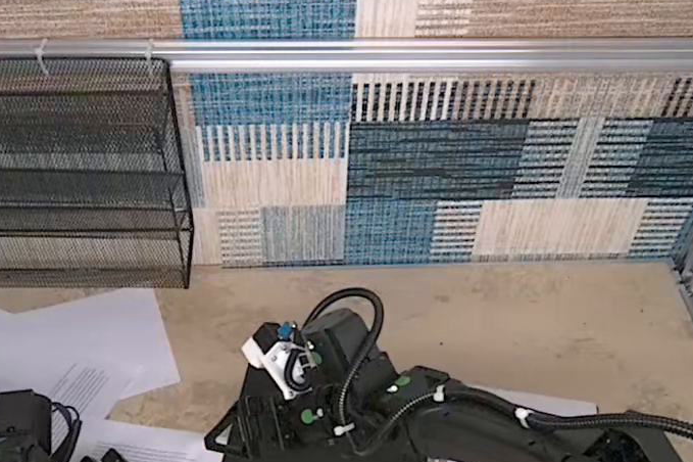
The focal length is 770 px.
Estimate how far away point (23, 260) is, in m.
1.235
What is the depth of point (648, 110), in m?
1.067
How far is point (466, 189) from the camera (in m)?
1.170
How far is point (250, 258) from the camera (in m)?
1.260
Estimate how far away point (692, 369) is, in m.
1.112
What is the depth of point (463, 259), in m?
1.281
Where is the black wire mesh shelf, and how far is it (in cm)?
(27, 173), 112.1 cm
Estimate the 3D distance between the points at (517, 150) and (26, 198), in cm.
73.2
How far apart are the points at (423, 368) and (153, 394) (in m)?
0.464
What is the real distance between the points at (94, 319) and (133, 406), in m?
0.191
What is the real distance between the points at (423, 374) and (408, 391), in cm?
3.9
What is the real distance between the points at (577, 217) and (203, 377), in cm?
63.3
